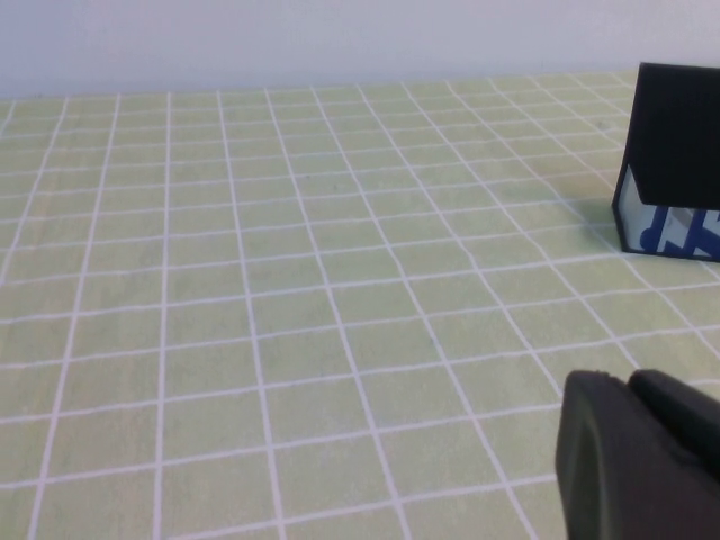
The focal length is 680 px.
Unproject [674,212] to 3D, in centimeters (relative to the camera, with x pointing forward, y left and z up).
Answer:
(43.5, -20.2, 4.2)

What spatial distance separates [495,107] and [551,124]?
0.067m

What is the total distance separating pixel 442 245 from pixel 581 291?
98mm

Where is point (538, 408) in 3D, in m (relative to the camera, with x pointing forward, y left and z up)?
(0.337, -0.090, -0.065)

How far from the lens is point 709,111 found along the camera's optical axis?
0.458 metres

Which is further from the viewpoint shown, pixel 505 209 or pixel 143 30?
pixel 143 30

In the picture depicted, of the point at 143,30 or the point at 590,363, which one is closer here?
the point at 590,363

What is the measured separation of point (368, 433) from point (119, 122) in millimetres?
469

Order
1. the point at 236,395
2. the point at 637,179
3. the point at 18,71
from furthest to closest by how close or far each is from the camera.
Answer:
1. the point at 18,71
2. the point at 637,179
3. the point at 236,395

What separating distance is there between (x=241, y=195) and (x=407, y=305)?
0.630ft

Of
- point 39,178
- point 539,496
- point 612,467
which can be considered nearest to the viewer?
point 612,467

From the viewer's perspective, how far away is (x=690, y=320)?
1.301 feet

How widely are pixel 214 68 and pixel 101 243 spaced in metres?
0.318

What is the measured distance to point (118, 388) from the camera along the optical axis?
1.149 ft

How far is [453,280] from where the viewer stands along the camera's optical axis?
43.4cm

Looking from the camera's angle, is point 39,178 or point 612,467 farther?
point 39,178

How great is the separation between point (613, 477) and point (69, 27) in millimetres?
715

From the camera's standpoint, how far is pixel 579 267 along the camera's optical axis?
445mm

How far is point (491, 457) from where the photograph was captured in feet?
1.023

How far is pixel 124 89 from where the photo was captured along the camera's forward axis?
716mm

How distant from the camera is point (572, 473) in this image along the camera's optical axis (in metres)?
0.107

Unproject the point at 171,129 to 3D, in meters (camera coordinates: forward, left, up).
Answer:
(0.649, 0.175, 0.141)

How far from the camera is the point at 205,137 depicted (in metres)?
0.634
